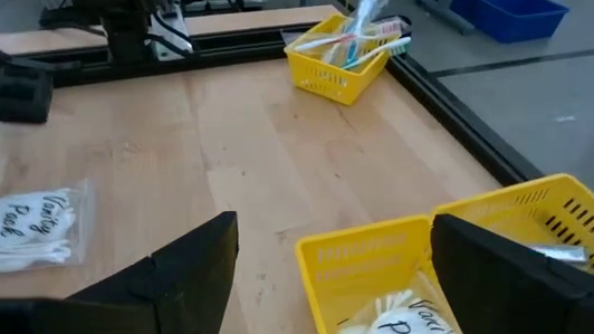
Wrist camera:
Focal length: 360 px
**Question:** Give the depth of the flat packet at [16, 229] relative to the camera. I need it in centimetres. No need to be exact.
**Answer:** about 30 cm

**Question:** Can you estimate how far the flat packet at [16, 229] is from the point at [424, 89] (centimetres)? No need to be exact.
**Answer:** about 48 cm

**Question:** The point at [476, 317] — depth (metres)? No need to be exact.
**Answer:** about 0.08 m

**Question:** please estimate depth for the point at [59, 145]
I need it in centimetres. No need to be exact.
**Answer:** about 40 cm

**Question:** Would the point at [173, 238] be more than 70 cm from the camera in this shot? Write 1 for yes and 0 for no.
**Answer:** 0

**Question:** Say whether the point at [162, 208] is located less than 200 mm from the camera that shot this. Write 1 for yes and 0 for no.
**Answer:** 0

